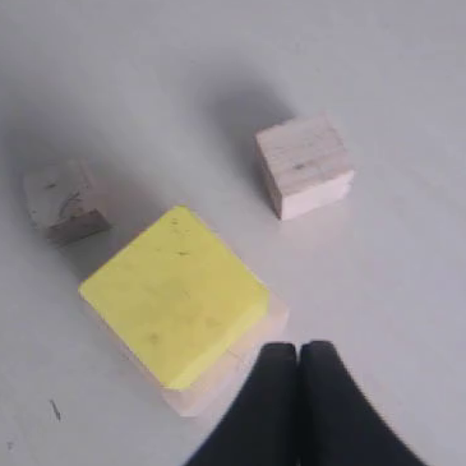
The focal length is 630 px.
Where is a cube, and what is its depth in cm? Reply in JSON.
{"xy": [308, 169], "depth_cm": 39.4}
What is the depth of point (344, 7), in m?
0.492
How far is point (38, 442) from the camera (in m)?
0.387
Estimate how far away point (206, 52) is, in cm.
47.4
